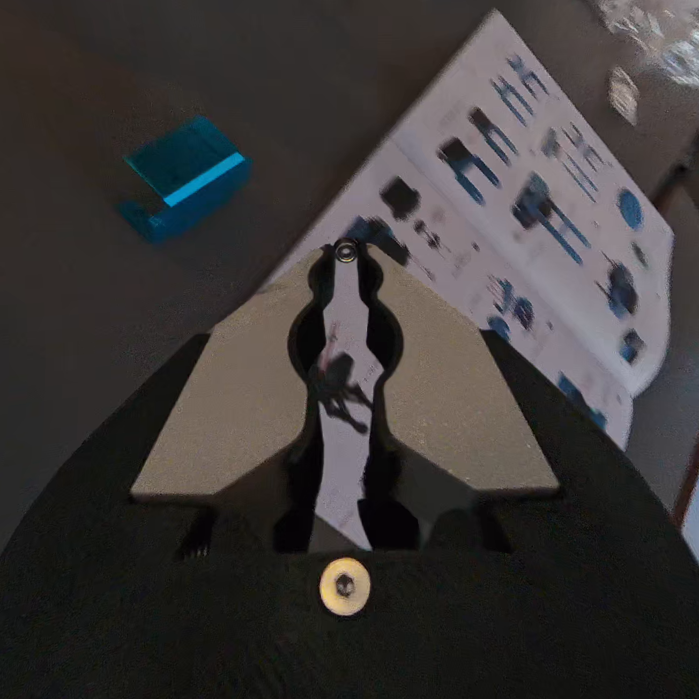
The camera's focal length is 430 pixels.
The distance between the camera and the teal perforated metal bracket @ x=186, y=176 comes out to 17.5 cm.
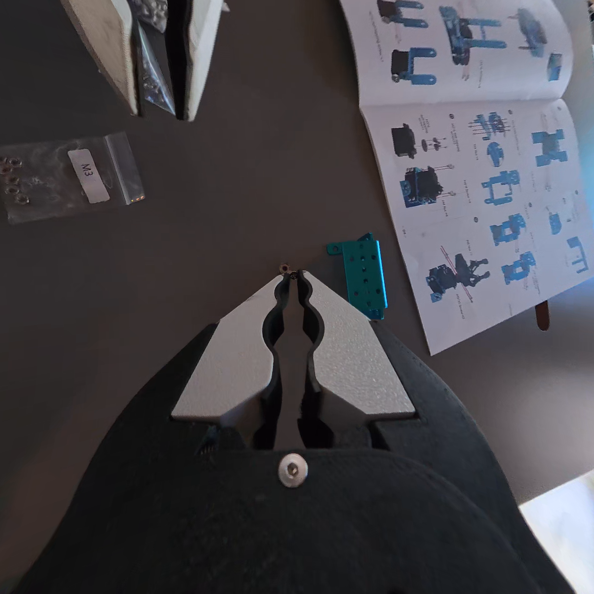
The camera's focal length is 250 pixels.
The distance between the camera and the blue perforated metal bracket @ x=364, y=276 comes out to 15.2 cm.
